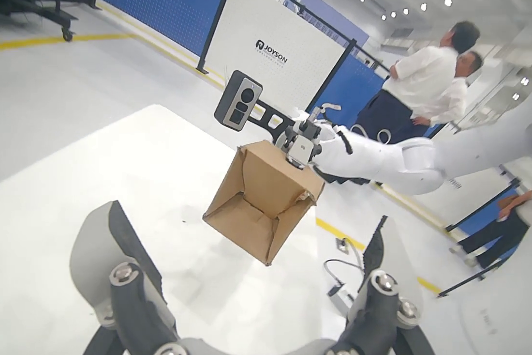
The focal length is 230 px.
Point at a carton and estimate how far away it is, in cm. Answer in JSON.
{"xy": [259, 189], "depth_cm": 20.7}
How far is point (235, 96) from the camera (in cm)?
27.8
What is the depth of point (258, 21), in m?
2.43
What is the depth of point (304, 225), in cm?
67.0
